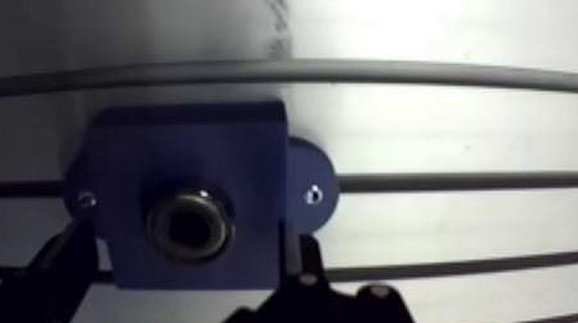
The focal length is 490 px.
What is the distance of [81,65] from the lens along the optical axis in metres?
0.182

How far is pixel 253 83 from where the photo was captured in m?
0.191

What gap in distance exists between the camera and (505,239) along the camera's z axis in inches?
9.06

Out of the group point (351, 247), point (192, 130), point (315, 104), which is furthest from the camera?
point (351, 247)

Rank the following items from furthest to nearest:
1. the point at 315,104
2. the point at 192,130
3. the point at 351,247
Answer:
the point at 351,247 → the point at 315,104 → the point at 192,130

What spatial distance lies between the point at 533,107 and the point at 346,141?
0.291ft

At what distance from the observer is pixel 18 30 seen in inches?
6.82

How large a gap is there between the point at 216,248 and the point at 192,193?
0.079 feet

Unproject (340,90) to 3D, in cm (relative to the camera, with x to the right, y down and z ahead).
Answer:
(2.0, -2.9, 19.4)

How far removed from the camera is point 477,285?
243 mm

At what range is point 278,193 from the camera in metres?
0.183

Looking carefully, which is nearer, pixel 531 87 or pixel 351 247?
pixel 531 87

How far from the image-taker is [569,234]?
232 mm

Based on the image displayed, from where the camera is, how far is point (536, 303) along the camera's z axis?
253 mm

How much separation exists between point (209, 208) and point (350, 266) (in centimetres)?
8.5

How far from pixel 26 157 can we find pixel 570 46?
0.250 m

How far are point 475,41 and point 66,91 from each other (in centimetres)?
17.0

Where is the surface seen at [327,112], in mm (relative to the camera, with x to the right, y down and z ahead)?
(15, -20, 198)

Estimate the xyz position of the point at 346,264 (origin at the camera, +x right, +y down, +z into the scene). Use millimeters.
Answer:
(28, 49, 230)

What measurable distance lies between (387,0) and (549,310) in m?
0.208

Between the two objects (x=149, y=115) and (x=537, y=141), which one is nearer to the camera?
(x=149, y=115)

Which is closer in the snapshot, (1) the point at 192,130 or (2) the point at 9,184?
(1) the point at 192,130

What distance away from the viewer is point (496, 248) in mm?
232
